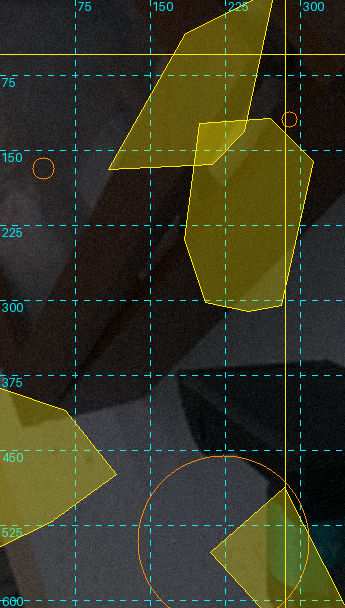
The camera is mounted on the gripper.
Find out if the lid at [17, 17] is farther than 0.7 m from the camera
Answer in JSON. {"answer": false}
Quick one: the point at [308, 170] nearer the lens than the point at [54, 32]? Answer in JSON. {"answer": true}
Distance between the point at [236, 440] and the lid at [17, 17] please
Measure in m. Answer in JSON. {"answer_m": 0.250}
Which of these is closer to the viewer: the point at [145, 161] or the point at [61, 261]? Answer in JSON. {"answer": "point at [145, 161]"}
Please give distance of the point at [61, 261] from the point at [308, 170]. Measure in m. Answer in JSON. {"answer_m": 0.114}
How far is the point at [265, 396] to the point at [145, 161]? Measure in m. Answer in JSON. {"answer_m": 0.132}
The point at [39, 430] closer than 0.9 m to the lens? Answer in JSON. {"answer": true}
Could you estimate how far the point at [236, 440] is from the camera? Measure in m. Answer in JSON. {"answer_m": 0.089}
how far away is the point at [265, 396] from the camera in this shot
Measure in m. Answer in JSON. {"answer_m": 0.094}
